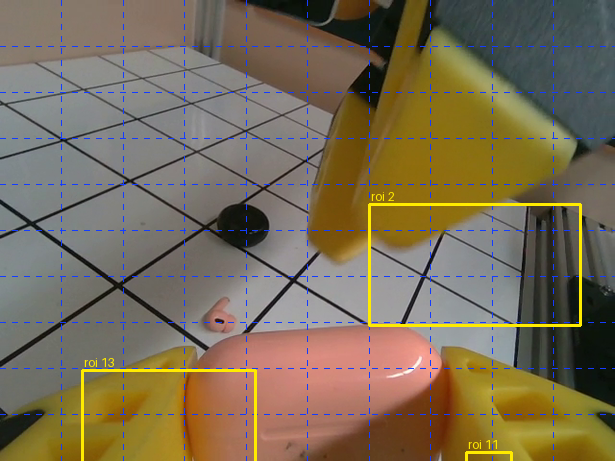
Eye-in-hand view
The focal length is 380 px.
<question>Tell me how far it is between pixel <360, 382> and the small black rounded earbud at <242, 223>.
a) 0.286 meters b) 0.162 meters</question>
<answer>a) 0.286 meters</answer>
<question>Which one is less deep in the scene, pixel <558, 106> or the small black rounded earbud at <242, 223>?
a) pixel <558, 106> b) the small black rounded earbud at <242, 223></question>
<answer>a) pixel <558, 106></answer>
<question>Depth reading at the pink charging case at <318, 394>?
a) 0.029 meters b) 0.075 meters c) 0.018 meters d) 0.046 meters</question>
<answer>b) 0.075 meters</answer>
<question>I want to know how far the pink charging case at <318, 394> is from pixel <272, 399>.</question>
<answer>0.009 meters.</answer>
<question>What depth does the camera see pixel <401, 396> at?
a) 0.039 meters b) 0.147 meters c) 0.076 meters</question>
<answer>c) 0.076 meters</answer>
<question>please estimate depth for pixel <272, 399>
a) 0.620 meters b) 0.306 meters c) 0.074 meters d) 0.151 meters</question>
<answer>c) 0.074 meters</answer>
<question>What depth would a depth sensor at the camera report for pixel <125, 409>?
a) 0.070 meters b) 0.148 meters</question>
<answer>a) 0.070 meters</answer>
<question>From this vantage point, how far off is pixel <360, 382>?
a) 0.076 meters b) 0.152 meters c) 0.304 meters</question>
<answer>a) 0.076 meters</answer>
